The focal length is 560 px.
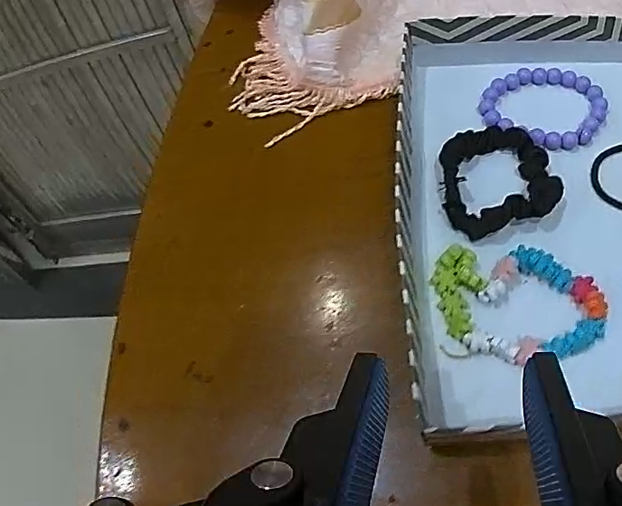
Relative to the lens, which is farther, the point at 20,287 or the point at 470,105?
the point at 20,287

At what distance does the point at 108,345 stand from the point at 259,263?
1.088 m

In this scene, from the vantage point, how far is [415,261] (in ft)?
0.792

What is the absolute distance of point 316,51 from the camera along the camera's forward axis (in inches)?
12.38

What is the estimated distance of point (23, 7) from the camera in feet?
2.476

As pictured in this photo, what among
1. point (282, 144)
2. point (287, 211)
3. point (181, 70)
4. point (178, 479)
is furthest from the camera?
point (181, 70)

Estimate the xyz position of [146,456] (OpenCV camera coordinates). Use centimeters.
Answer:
(-8.3, 9.6, 24.8)

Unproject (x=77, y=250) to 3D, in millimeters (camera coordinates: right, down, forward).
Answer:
(-618, -1, 1364)

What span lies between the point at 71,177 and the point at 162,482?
104.0 cm

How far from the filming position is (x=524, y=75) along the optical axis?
0.955 feet

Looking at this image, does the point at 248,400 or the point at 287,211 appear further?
the point at 287,211

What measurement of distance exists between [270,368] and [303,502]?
0.577ft

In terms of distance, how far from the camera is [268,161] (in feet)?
1.038

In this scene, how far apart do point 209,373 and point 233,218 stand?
8.6 centimetres

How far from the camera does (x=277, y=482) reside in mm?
80

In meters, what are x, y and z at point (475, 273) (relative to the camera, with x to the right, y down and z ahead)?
(0.072, 0.009, 0.235)

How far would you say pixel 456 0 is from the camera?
35.1 cm

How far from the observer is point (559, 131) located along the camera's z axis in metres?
0.275

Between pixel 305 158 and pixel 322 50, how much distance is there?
0.066m

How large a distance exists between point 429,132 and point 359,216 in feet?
0.202

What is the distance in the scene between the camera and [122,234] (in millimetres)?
1291

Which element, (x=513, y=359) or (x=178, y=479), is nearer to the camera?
(x=513, y=359)

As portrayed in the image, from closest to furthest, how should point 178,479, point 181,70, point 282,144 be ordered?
point 178,479 → point 282,144 → point 181,70
